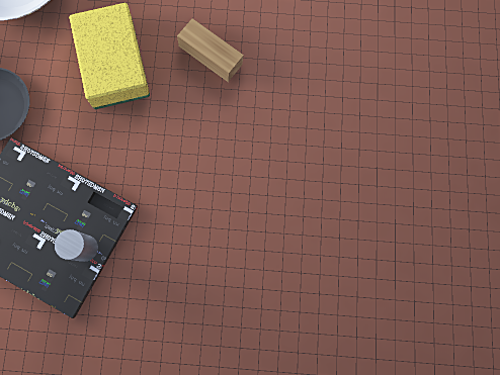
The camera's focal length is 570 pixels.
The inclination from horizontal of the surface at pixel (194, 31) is 0°.
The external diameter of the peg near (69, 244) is 2.4 cm.
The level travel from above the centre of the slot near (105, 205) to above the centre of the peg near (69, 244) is 4.3 cm.
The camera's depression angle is 80°.
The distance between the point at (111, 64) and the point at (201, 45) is 8.9 cm.
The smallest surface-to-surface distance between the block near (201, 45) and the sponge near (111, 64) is 4.0 cm.
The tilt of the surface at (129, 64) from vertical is 90°.
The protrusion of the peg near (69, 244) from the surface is 5.9 cm.
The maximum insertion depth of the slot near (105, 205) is 0.9 cm.
